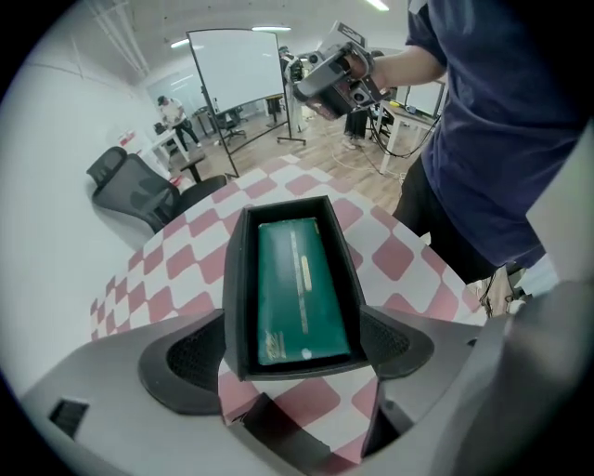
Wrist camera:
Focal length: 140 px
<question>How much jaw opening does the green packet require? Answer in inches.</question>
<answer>2.9 in</answer>
